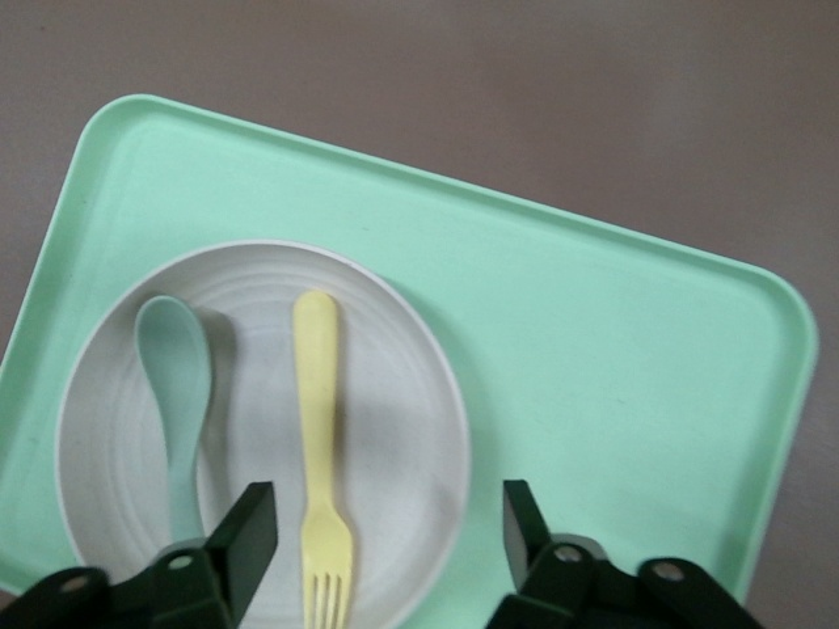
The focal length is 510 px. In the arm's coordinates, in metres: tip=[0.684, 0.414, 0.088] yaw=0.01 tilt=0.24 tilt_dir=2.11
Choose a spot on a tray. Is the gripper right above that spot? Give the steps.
Tray: pixel (633, 367)
Going straight down, the gripper lands at: (420, 453)
Error right in the image: about 0.103 m
Error up in the image: about 0.041 m
Image right, in the arm's axes = (cos(yaw), sin(yaw)) = (cos(0.01), sin(0.01)) = (1.000, 0.010)
Image up, in the arm's axes = (-sin(yaw), cos(yaw)) = (-0.010, 1.000)
Move = error right * image right + error up * image up = 0.103 * (1.000, 0.010) + 0.041 * (-0.010, 1.000) = (0.103, 0.042) m
Goal = tip + move = (0.684, 0.414) + (0.103, 0.042) = (0.787, 0.456) m
Distance to move = sqrt(0.103^2 + 0.042^2) = 0.111 m
Lined up (within 0.02 m)? 0.111 >= 0.02, so no
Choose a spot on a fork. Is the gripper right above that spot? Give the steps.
Fork: pixel (324, 531)
Going straight down, the gripper lands at: (420, 453)
Error right in the image: about -0.045 m
Error up in the image: about -0.036 m
Image right, in the arm's axes = (cos(yaw), sin(yaw)) = (cos(0.01), sin(0.01)) = (1.000, 0.010)
Image up, in the arm's axes = (-sin(yaw), cos(yaw)) = (-0.010, 1.000)
Move = error right * image right + error up * image up = -0.045 * (1.000, 0.010) + (-0.036) * (-0.010, 1.000) = (-0.045, -0.036) m
Goal = tip + move = (0.684, 0.414) + (-0.045, -0.036) = (0.639, 0.378) m
Distance to move = sqrt((-0.045)^2 + (-0.036)^2) = 0.058 m
Lined up (within 0.02 m)? 0.058 >= 0.02, so no
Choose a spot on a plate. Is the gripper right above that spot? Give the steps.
Plate: pixel (403, 477)
Going straight down, the gripper lands at: (420, 453)
Error right in the image: about -0.008 m
Error up in the image: about -0.012 m
Image right, in the arm's axes = (cos(yaw), sin(yaw)) = (cos(0.01), sin(0.01)) = (1.000, 0.010)
Image up, in the arm's axes = (-sin(yaw), cos(yaw)) = (-0.010, 1.000)
Move = error right * image right + error up * image up = -0.008 * (1.000, 0.010) + (-0.012) * (-0.010, 1.000) = (-0.008, -0.012) m
Goal = tip + move = (0.684, 0.414) + (-0.008, -0.012) = (0.676, 0.402) m
Distance to move = sqrt((-0.008)^2 + (-0.012)^2) = 0.014 m
Lined up (within 0.02 m)? 0.014 < 0.02, so yes
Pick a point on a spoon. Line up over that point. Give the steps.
Spoon: pixel (173, 347)
Going straight down, the gripper lands at: (420, 453)
Error right in the image: about -0.118 m
Error up in the image: about 0.052 m
Image right, in the arm's axes = (cos(yaw), sin(yaw)) = (cos(0.01), sin(0.01)) = (1.000, 0.010)
Image up, in the arm's axes = (-sin(yaw), cos(yaw)) = (-0.010, 1.000)
Move = error right * image right + error up * image up = -0.118 * (1.000, 0.010) + 0.052 * (-0.010, 1.000) = (-0.119, 0.051) m
Goal = tip + move = (0.684, 0.414) + (-0.119, 0.051) = (0.565, 0.465) m
Distance to move = sqrt((-0.119)^2 + 0.051^2) = 0.129 m
Lined up before the move (within 0.02 m)? 0.129 >= 0.02, so no
